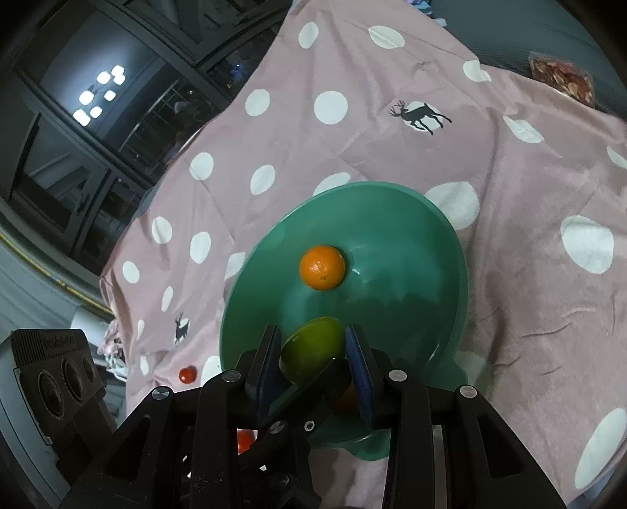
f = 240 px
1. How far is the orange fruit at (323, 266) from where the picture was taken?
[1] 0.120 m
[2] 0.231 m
2
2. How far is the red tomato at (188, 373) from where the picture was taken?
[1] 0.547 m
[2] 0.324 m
2
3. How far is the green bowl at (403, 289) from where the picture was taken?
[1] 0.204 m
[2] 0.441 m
1
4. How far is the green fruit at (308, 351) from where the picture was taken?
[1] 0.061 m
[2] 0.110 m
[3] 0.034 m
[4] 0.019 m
2
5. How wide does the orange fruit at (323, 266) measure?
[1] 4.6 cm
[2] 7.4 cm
1
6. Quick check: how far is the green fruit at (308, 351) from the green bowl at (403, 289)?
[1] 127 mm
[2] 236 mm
1
